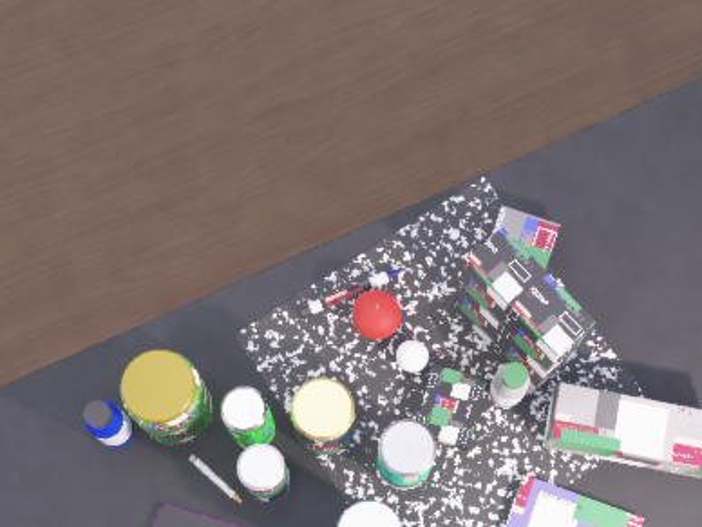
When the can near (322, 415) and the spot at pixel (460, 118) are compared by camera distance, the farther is the spot at pixel (460, 118).
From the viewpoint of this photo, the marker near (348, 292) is 1.47 meters away.
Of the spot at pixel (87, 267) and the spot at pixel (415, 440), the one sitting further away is the spot at pixel (87, 267).
